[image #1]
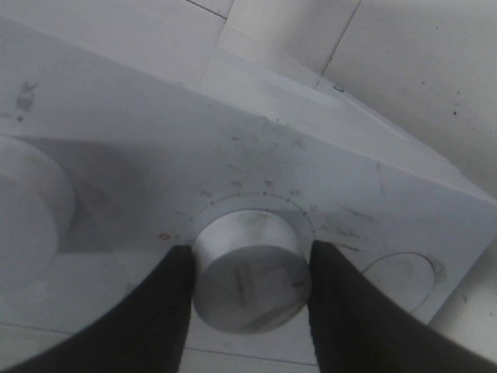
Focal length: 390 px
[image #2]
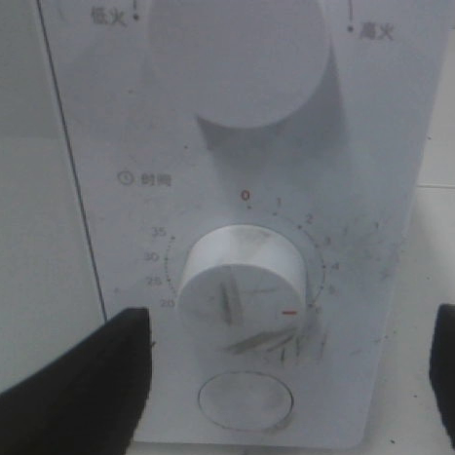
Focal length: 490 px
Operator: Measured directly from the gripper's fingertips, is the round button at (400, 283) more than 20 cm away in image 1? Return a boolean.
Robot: False
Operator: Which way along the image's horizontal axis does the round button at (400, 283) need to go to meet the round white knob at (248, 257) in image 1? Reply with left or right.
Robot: Left
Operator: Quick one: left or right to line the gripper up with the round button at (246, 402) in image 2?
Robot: Left
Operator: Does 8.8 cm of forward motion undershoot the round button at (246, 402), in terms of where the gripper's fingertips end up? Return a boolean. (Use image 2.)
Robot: False
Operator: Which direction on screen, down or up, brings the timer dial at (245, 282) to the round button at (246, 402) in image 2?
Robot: Down
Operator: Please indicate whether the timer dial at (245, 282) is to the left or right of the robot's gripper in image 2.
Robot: Left
